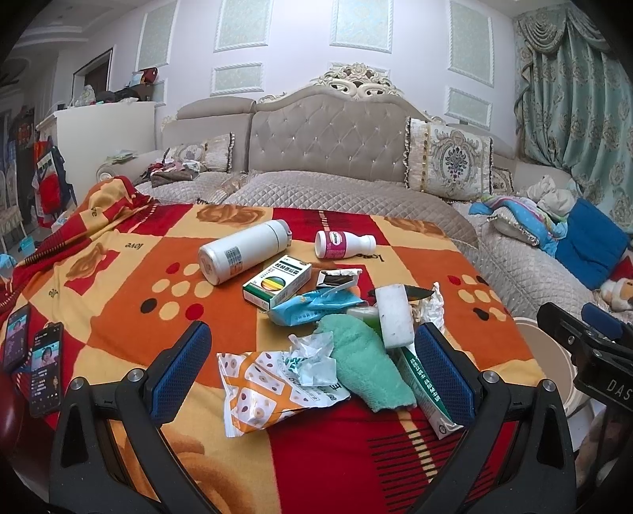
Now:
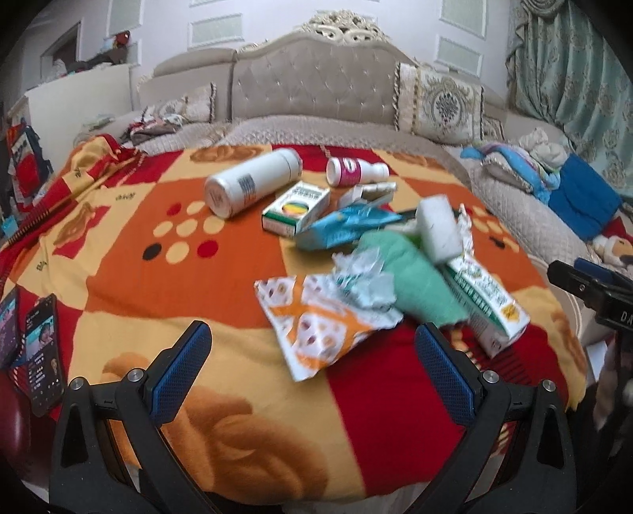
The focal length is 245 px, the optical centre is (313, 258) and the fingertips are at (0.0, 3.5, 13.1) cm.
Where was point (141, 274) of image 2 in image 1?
[137, 325]
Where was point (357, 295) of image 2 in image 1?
[298, 376]
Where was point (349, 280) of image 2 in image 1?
[293, 362]
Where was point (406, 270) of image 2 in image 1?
[353, 355]
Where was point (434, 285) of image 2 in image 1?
[380, 371]
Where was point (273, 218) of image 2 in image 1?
[252, 292]
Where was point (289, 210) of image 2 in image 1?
[266, 285]
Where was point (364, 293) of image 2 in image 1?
[307, 374]
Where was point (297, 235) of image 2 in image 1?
[270, 310]
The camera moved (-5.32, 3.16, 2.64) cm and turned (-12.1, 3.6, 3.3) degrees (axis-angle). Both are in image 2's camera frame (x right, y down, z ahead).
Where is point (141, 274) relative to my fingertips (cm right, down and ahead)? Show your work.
Match in image 1: (137, 325)
Lens distortion: too large to triangulate
Depth ≈ 23.6 cm
Right of the camera ≈ -20.3 cm
Down from the camera ≈ 2.0 cm
From the fingertips = (right, down, depth) − fingertips = (-20.3, 2.0, 23.6) − (0.0, 3.5, 13.1) = (-20.3, -1.5, 10.5) cm
Between the fingers? no
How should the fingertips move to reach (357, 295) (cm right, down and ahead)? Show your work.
Match in image 1: (298, 376)
Lens distortion: small
With the camera's turn undone = (298, 376) rotated by (12.1, -3.6, -3.3) degrees = (289, 319)
Shift in x = 289 − 357 = -68 px
Pixels from centre = 289 − 313 = -24 px
Depth = (focal length × move right − pixels from centre × move ahead) / shift = (245 × (-5.32) − (-24) × 2.64) / (-68) = (-1303.4 − (-63.36)) / (-68) = -1240.04 / (-68) = 18.2 cm
Right of the camera = (x − centre x) × depth / focal length = (357 − 313) × 18.2 / 245 = 3.3 cm
Down from the camera = (y − centre y) × depth / focal length = (295 − 258) × 18.2 / 245 = 2.7 cm
From the fingertips = (right, down, depth) − fingertips = (3.3, 2.7, 18.2) − (0.0, 3.5, 13.1) = (3.3, -0.8, 5.1) cm
Between the fingers? no
